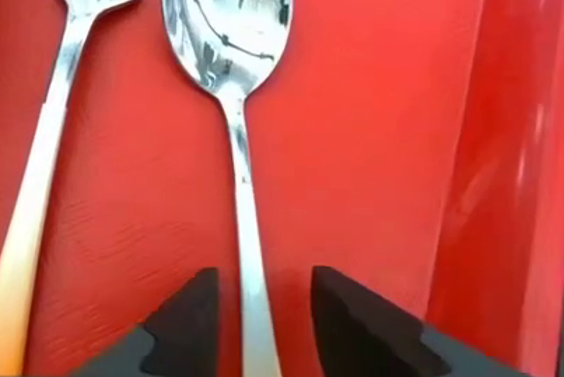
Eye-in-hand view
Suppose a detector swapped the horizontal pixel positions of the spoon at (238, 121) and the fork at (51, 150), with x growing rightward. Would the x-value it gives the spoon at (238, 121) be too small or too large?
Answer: too small
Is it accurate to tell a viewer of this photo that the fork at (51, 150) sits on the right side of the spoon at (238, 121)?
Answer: no
